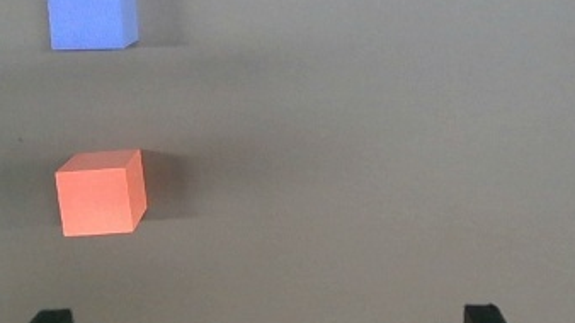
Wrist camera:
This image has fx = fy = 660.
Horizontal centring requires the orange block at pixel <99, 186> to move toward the right.
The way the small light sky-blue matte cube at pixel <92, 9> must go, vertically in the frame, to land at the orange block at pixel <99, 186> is down.
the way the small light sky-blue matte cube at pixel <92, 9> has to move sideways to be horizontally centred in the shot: right.
